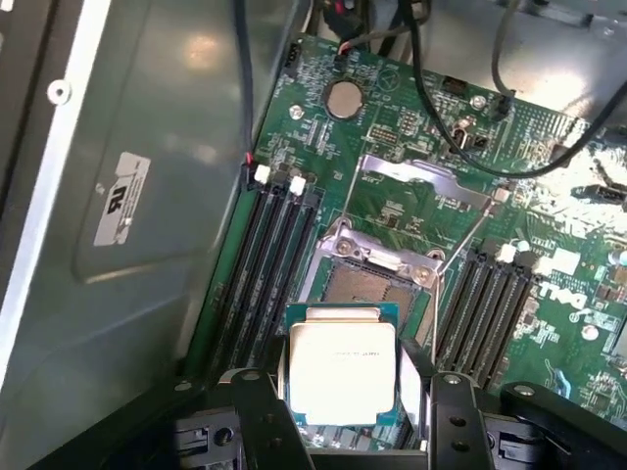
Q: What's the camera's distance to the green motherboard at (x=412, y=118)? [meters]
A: 0.217
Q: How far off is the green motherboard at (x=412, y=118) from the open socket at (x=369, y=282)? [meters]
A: 0.096
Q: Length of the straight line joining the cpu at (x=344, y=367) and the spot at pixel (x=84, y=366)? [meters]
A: 0.092
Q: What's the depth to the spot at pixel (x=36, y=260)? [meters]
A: 0.081
